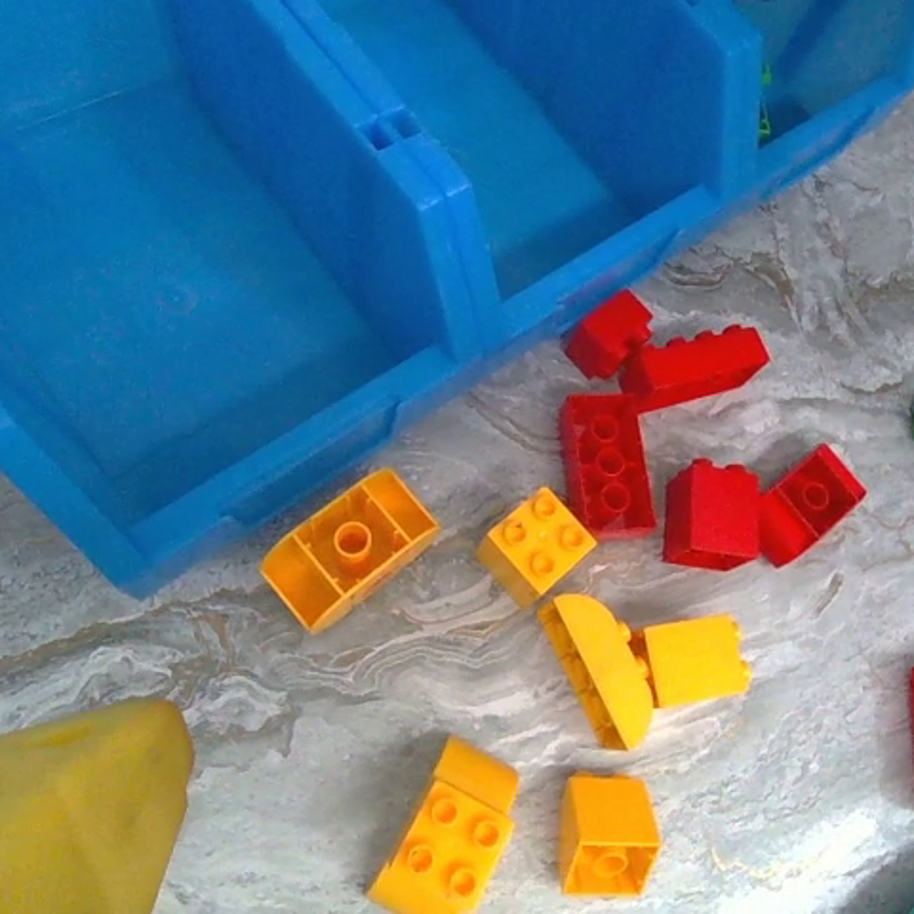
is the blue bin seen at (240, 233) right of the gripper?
no
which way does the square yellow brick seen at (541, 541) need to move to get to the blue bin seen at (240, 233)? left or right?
left
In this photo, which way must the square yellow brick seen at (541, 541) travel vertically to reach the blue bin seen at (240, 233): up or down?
up
